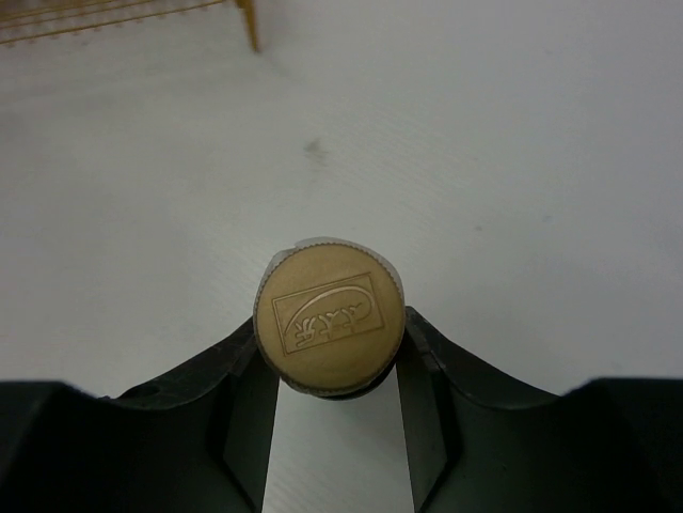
[request] For this image, determine the depth of the spot at <22, 133>. Answer in cm.
[reply] 27.9 cm
[request] Give me the difference in range between the condiment bottle at <329, 320> and the spot at <487, 471>, the first being farther. Answer in cm.
[reply] 3.9 cm
[request] How far from the camera would you say the spot at <553, 276> is, in cm?
[reply] 22.7 cm
[request] Camera distance of the spot at <163, 355>, in cm?
[reply] 22.9 cm
